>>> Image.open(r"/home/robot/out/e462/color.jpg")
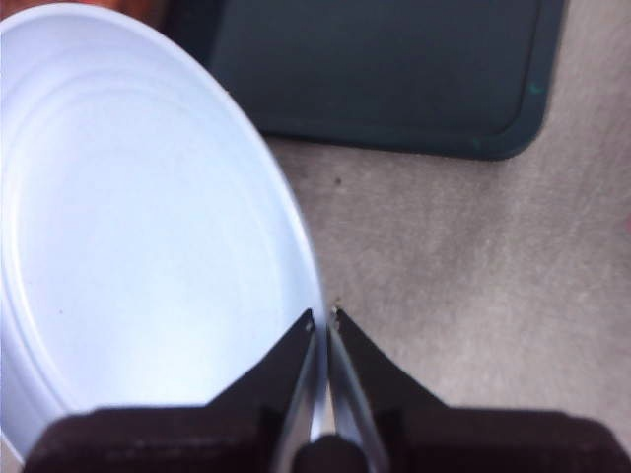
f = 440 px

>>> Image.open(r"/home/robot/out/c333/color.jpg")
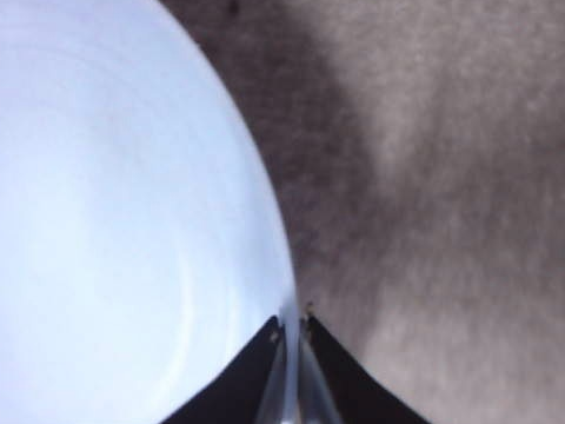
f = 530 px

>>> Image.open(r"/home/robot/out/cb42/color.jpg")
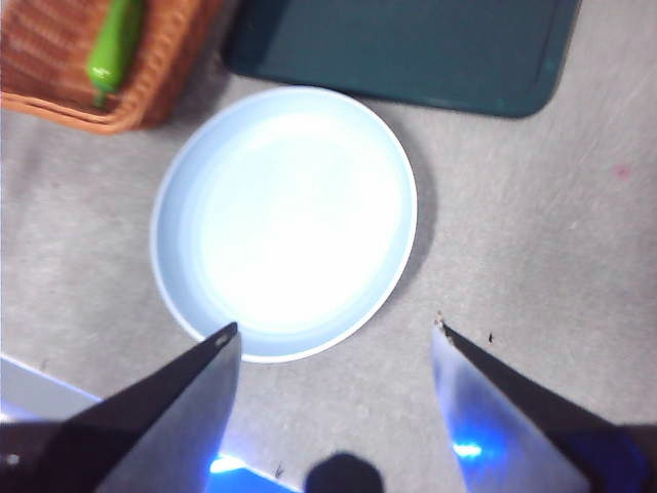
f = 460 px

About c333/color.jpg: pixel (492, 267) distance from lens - 13.1 centimetres
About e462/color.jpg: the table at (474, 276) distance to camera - 24.4 centimetres
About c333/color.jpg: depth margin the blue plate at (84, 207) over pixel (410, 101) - 2.9 centimetres
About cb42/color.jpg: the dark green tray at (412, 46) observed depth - 34.9 centimetres
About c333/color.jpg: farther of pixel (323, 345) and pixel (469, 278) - Pixel (469, 278)
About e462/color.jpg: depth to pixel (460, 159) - 25.5 centimetres
